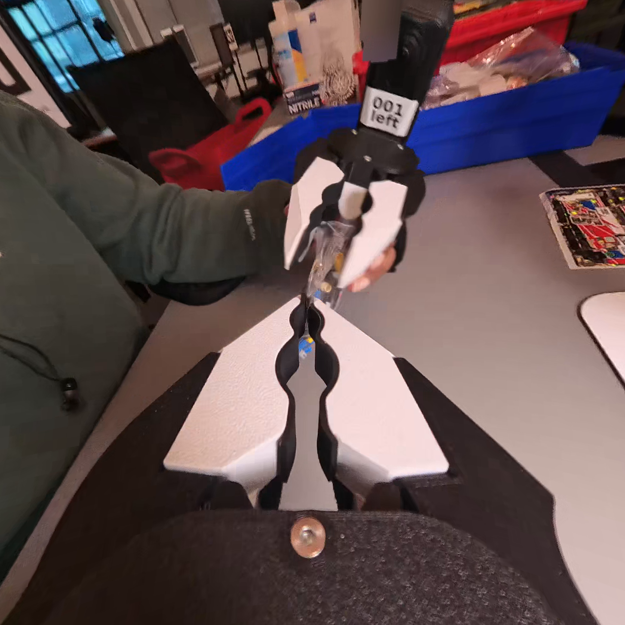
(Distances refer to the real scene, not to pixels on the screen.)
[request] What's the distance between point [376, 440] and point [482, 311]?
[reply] 28.0 cm
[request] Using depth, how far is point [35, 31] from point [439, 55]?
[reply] 815.5 cm
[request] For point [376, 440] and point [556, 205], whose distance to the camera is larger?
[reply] point [556, 205]
